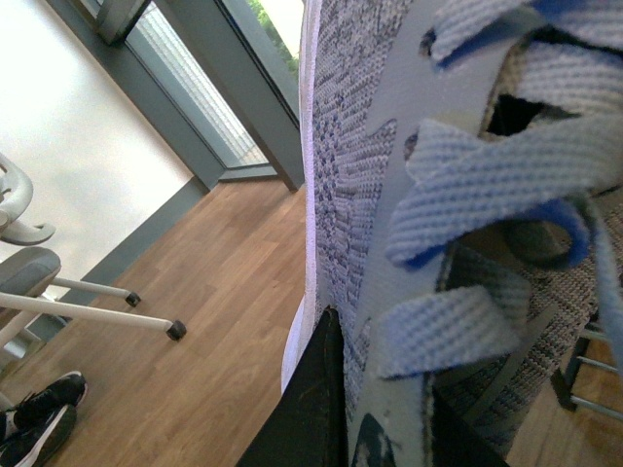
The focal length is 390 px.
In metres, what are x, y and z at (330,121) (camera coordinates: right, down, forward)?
(0.004, -0.027, 0.089)

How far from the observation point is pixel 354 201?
0.251ft

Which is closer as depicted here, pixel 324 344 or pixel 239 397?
pixel 324 344

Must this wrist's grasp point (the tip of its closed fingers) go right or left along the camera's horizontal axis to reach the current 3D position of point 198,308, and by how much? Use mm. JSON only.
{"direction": "left", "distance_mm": 362}

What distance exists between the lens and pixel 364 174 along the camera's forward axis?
2.88 inches

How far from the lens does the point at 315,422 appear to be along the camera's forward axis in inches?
2.40

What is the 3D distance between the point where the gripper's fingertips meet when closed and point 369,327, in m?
0.035

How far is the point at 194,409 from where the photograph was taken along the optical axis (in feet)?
2.843

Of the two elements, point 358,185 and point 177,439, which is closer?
point 358,185

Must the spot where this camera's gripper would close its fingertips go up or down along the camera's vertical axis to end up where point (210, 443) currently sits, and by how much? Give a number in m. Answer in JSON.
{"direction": "down", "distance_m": 0.382}

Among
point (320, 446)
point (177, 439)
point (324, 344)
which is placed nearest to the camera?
point (320, 446)

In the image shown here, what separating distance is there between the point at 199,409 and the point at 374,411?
2.987 ft

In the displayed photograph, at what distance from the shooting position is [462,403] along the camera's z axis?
0.076m

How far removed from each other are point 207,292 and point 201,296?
0.98 inches

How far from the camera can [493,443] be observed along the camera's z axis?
8.1cm

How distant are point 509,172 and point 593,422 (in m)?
0.645

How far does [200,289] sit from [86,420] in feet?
1.578

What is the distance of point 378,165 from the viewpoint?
0.070 metres

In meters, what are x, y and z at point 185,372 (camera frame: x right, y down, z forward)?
(-0.323, 0.342, 0.995)

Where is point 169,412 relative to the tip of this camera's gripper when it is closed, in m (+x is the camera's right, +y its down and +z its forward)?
(-0.339, 0.383, 0.799)

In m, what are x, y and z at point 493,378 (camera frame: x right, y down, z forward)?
(0.036, 0.028, 0.076)

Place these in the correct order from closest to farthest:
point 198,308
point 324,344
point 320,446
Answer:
1. point 320,446
2. point 324,344
3. point 198,308

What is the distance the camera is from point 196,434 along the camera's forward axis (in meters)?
0.802

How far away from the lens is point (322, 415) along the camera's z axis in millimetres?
62

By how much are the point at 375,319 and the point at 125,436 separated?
1.062 m

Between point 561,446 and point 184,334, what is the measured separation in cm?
94.1
